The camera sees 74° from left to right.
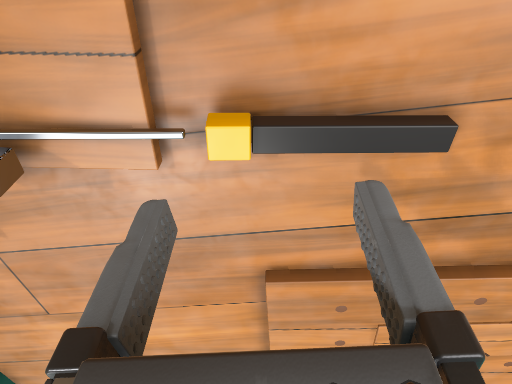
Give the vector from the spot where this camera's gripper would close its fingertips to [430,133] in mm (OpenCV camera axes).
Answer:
(151, -57, 169)

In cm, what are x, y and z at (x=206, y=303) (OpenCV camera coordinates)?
(-7.3, 16.4, 50.2)

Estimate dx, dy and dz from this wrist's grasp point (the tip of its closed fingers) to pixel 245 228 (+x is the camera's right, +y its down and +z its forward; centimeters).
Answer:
(-1.4, 3.8, 27.6)

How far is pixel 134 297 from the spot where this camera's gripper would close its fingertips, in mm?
55

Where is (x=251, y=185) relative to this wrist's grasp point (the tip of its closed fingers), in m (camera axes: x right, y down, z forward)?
(-0.007, -0.013, 0.237)

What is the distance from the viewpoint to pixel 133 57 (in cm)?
26.9

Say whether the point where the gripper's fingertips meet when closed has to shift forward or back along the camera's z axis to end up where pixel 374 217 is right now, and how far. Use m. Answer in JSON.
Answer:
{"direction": "back", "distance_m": 0.024}

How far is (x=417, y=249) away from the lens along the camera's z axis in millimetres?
93

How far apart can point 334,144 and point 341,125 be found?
0.018 m

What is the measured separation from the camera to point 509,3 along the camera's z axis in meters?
0.257

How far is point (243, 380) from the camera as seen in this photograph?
63 millimetres

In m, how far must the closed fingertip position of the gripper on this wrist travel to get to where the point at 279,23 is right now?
0.196

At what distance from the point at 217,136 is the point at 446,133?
20.0 cm

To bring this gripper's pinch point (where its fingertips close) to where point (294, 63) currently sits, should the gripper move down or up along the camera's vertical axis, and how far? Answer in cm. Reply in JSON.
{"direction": "up", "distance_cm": 11.4}

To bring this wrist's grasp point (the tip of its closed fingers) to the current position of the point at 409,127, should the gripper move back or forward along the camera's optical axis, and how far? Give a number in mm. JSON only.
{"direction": "forward", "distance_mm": 164}

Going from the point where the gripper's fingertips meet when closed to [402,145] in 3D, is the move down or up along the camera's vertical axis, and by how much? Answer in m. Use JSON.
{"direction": "up", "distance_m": 0.047}

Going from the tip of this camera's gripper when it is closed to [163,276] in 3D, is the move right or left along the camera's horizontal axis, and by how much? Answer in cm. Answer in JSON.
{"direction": "left", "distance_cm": 3.4}

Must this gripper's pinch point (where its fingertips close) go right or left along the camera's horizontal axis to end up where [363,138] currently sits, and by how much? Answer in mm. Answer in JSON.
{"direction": "right", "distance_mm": 93}

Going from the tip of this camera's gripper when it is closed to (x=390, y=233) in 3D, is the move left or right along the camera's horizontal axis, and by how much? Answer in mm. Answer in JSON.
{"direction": "right", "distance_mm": 37}
